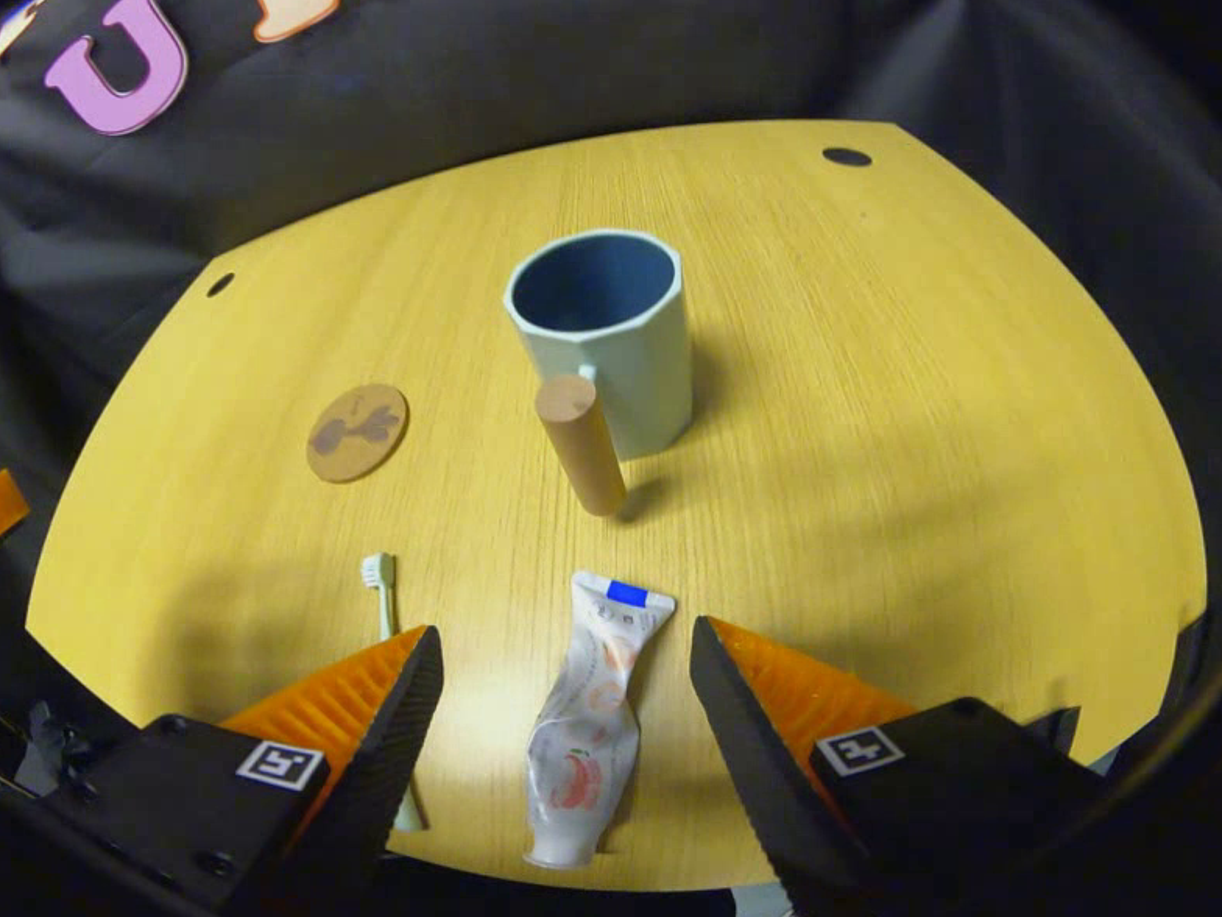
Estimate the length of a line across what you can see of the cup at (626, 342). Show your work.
Actual size ≈ 6.8 cm
Edge pixels: (529, 353), (687, 336)
Size in the image = √((687 − 529)² + (353 − 336)²) = 159 px
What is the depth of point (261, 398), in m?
0.388
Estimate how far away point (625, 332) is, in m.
0.188
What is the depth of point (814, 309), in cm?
29.4
